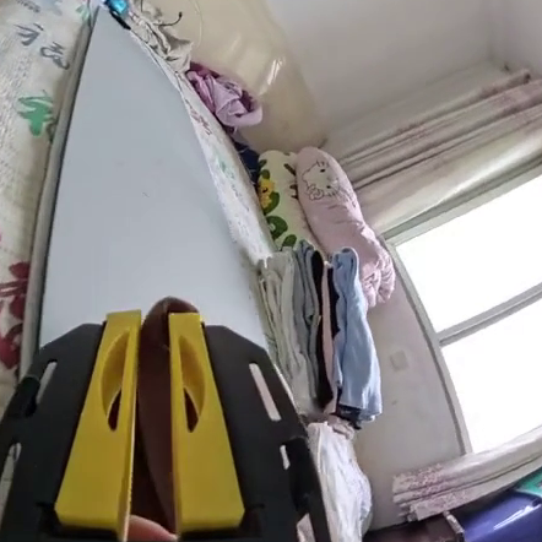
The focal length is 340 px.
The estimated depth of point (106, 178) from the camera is 0.322 m.
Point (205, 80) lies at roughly 1.625 m from the camera.
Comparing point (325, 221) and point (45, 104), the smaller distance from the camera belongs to point (45, 104).
